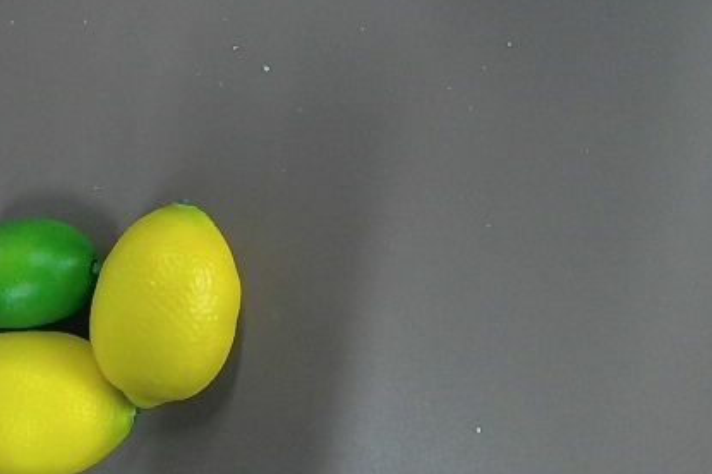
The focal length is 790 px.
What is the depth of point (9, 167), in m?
0.42
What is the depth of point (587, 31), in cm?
37.5
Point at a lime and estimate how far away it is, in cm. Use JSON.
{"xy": [23, 273], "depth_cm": 36.7}
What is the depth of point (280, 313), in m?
0.39
